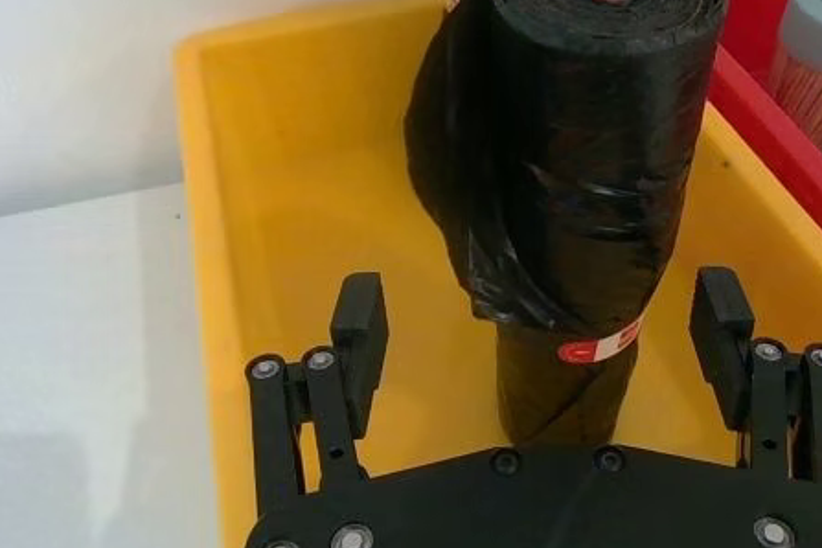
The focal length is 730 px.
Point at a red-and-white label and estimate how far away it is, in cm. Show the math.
Location: (600, 346)
Endpoints: (563, 359), (638, 333)
Apparent size = √((638 − 563)² + (359 − 333)²) = 79 px
Physical size ≈ 2.0 cm
Distance = focal length × physical size ÷ apparent size = 730 × 2.0 ÷ 79 = 18.5 cm
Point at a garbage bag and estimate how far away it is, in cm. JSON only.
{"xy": [574, 146], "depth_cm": 13.0}
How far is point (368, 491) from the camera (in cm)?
11.0
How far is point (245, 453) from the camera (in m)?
0.165
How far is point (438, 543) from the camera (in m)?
0.102
